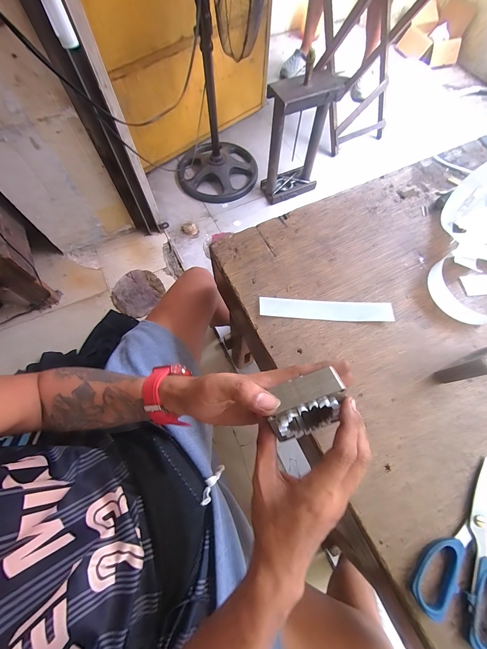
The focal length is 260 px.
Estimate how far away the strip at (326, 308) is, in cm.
39.1
